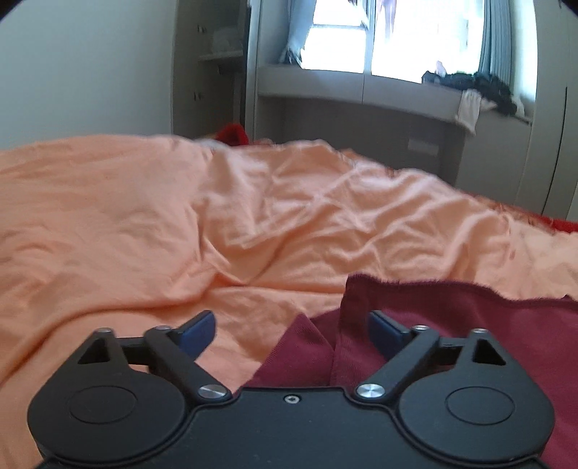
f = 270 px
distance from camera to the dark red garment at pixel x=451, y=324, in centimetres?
16.5 cm
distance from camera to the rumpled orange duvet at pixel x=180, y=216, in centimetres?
35.9 cm
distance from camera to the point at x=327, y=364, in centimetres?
15.5 cm
